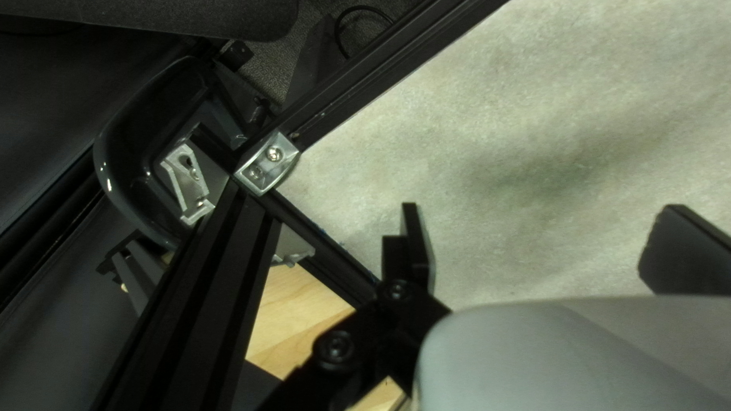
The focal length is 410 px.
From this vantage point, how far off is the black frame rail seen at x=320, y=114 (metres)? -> Roughly 0.218 meters.
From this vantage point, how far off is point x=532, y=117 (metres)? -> Roughly 0.219 meters.
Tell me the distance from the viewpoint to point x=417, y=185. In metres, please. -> Roughly 0.245 meters.
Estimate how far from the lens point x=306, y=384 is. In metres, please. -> Roughly 0.091 meters.
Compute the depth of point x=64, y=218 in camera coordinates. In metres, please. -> Roughly 0.523 meters.
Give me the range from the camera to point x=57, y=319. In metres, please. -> Roughly 0.457 meters.
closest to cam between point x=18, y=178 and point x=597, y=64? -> Point x=597, y=64.
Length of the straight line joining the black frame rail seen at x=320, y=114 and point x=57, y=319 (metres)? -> Roughly 0.438 meters.
